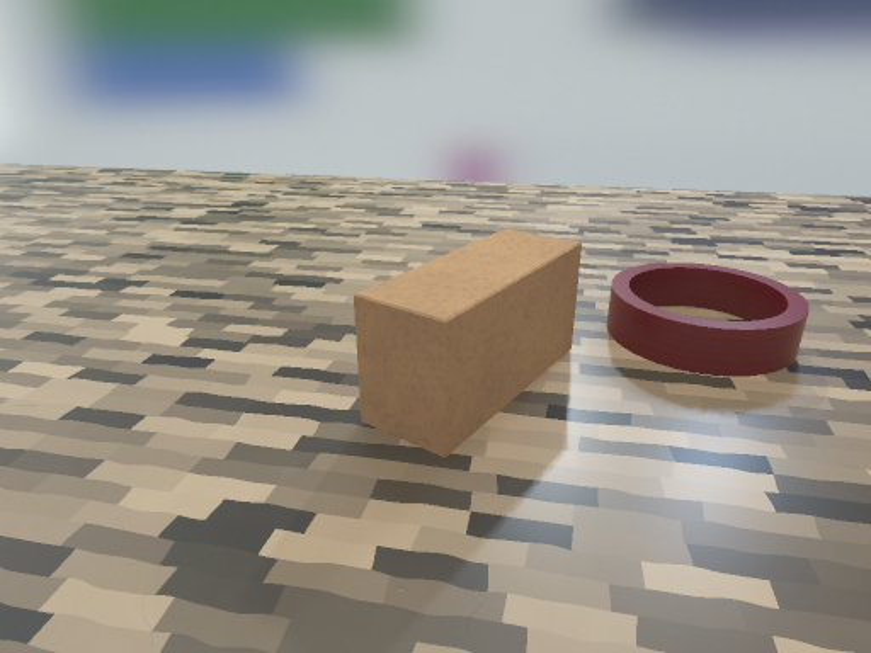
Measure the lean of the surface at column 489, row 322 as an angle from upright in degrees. 0 deg
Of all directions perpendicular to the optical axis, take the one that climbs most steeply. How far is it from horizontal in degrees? 65 deg
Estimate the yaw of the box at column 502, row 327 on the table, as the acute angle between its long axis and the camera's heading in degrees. 36 deg
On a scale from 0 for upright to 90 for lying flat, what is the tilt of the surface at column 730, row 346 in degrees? 0 deg
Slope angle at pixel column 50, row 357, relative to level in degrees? 0 deg
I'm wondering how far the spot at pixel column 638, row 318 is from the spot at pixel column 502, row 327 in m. 0.093m
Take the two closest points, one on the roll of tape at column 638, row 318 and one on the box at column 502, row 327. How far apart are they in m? 0.027m
